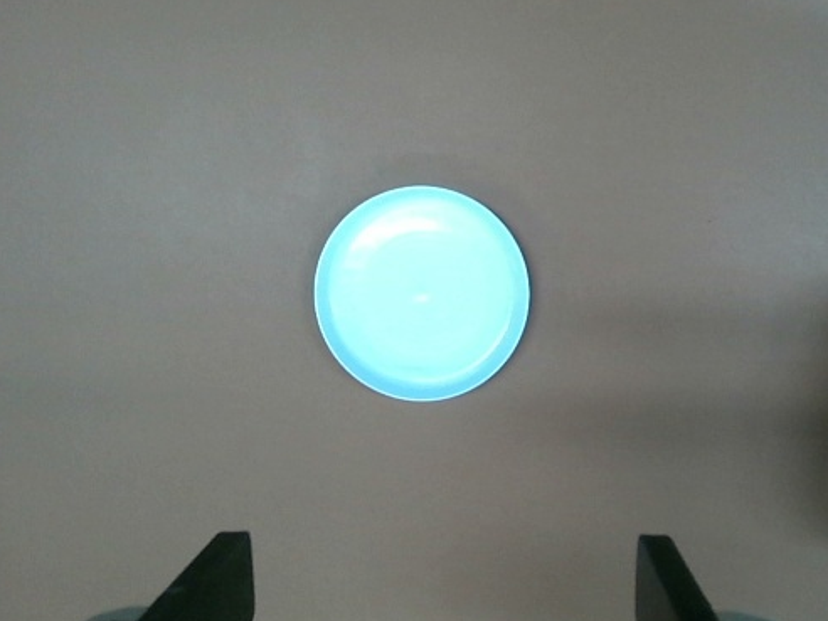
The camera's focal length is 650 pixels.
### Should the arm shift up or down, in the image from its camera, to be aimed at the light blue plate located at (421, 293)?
up

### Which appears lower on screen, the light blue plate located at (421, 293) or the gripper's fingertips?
the gripper's fingertips

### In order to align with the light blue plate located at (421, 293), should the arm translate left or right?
left

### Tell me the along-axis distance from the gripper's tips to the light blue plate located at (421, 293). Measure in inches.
about 16.5 in

